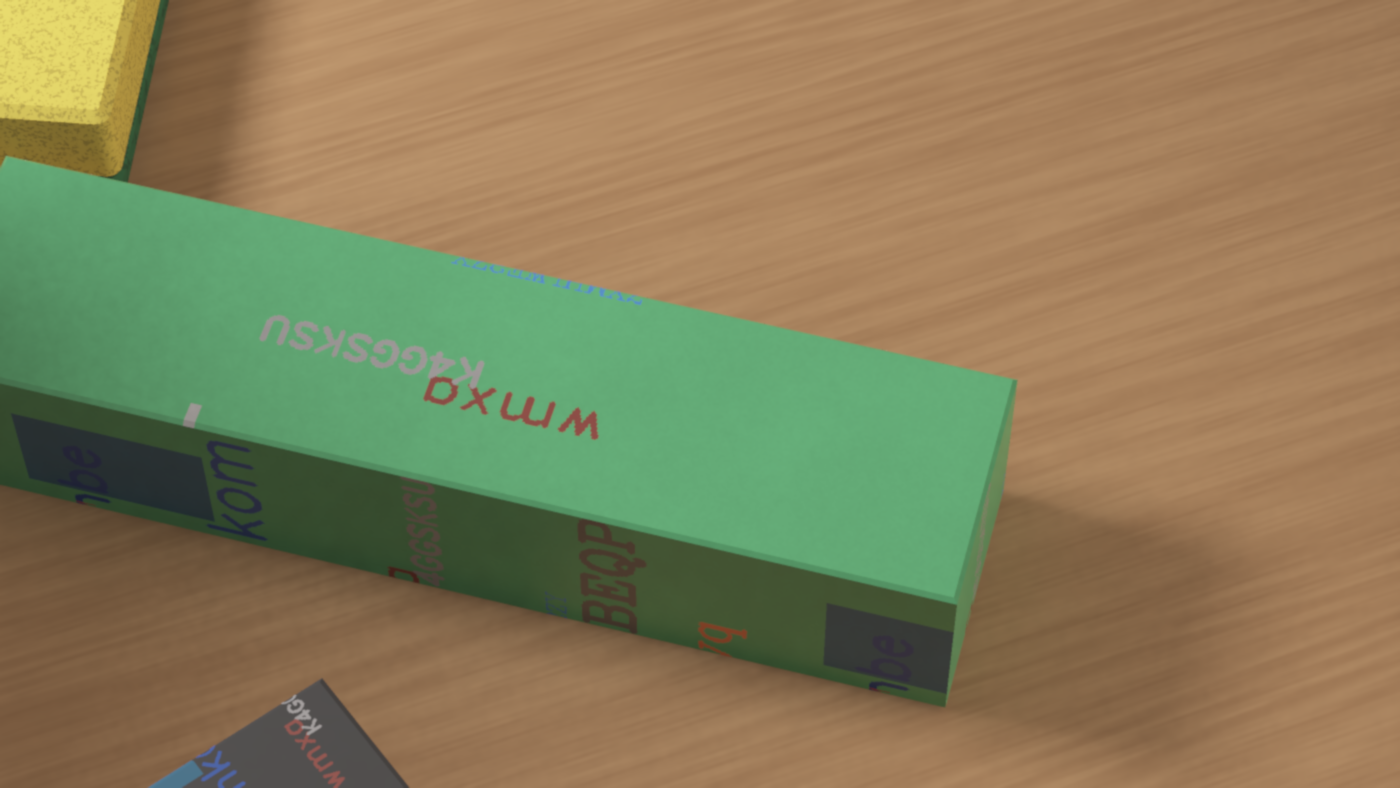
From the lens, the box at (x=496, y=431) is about 64 centimetres away.
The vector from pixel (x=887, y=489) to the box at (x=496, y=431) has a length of 7 centimetres.
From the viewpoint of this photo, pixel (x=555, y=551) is 64 centimetres away.
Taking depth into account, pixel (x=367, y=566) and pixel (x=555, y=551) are 4 centimetres apart.
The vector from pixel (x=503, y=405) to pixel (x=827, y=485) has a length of 6 centimetres.
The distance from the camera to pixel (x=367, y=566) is 67 centimetres.
